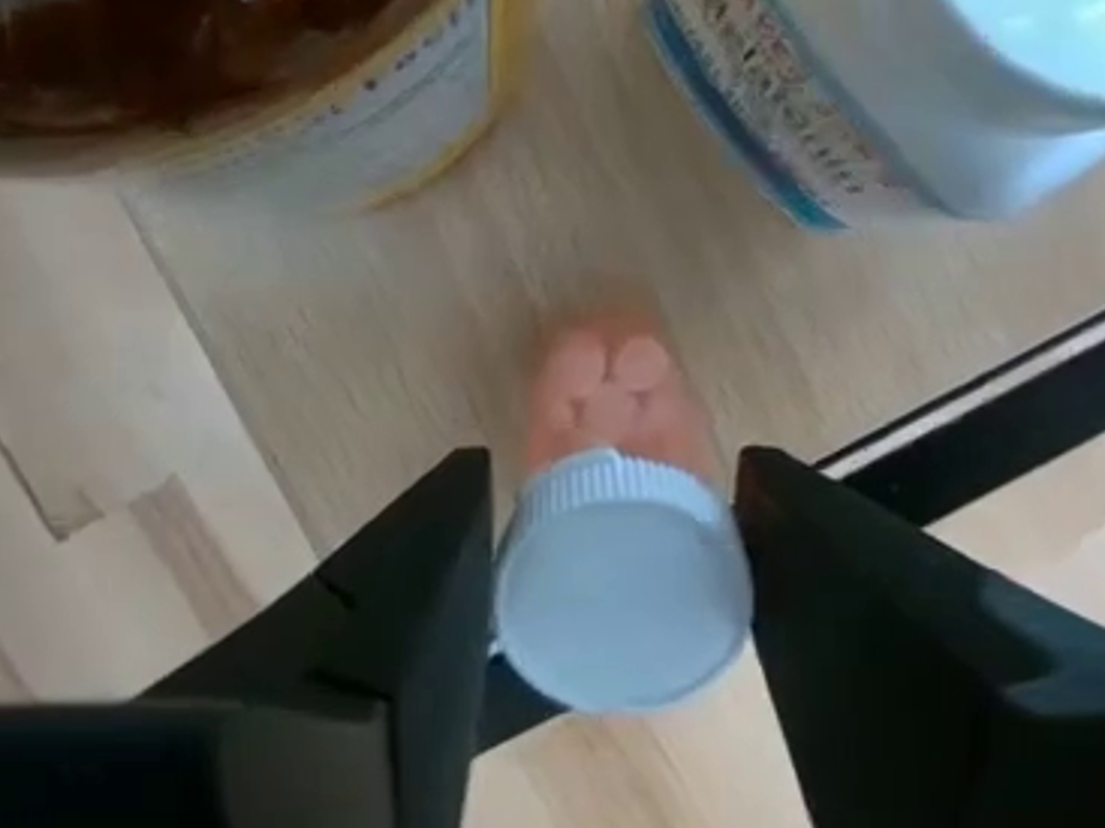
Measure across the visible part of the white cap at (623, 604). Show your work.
Physical size ≈ 2.6 cm
Edge pixels: (623, 456), (623, 709)
Apparent size = 709 − 456 = 253 px
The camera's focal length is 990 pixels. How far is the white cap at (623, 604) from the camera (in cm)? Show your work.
Distance = focal length × physical size ÷ apparent size = 990 × 2.6 ÷ 253 = 10.2 cm
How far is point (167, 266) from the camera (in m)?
0.155
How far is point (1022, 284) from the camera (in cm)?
16.2
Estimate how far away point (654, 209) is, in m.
0.158
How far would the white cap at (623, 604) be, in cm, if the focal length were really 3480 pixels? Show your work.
Distance = focal length × physical size ÷ apparent size = 3480 × 2.6 ÷ 253 = 35.8 cm
